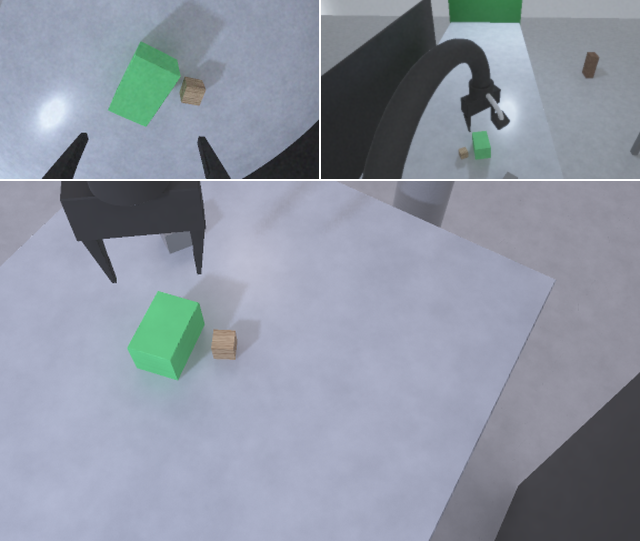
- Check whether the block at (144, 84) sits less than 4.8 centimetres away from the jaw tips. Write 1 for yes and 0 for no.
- 0
